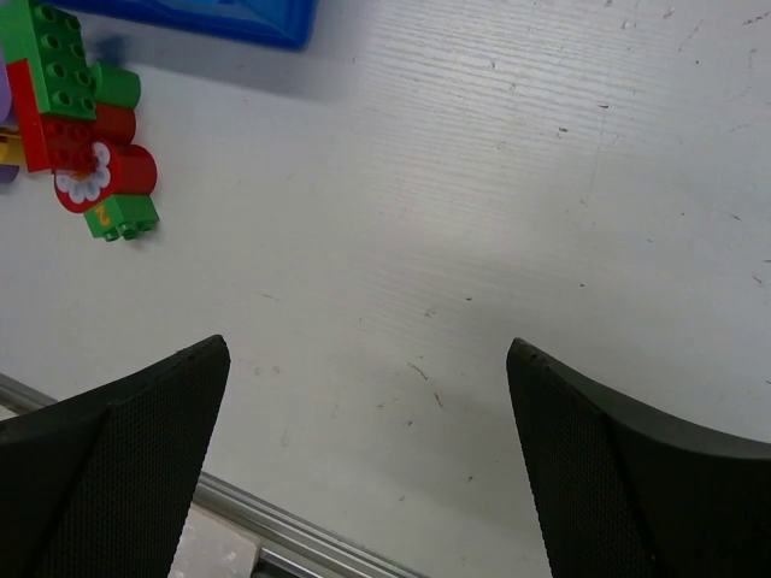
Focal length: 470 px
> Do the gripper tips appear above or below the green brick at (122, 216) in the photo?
below
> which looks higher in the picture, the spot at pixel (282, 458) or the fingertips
the fingertips
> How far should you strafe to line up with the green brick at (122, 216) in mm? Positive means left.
169
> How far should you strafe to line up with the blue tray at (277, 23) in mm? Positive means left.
54
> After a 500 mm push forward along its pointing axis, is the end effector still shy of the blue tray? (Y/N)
N
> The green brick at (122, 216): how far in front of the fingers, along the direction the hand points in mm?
154
